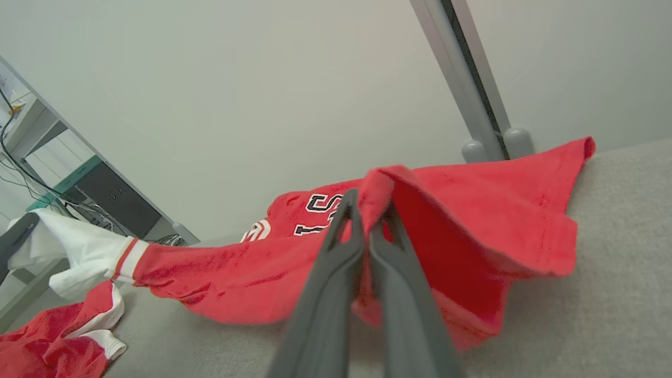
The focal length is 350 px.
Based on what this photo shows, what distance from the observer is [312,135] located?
25.90 inches

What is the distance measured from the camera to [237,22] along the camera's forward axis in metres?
0.568

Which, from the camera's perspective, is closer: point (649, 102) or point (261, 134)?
point (649, 102)

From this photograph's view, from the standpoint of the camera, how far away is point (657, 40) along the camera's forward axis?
361 millimetres

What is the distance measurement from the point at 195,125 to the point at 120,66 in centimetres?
18.6

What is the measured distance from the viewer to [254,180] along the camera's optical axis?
810 mm

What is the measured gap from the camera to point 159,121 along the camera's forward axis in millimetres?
803

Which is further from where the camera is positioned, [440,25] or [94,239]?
[440,25]

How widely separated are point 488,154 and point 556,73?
0.526 feet

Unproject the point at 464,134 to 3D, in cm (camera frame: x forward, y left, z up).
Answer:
(53.8, -21.0, 9.0)

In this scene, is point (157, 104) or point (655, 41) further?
point (157, 104)

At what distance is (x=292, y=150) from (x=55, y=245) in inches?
17.68

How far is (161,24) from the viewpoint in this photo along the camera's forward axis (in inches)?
24.71

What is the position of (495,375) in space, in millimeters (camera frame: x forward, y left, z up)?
(177, -86, -101)

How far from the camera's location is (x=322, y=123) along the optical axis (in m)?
0.631

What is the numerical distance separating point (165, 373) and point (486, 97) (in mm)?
520

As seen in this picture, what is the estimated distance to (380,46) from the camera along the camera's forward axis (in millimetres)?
500

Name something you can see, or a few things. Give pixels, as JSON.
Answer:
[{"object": "red cloth", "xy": [471, 226]}]
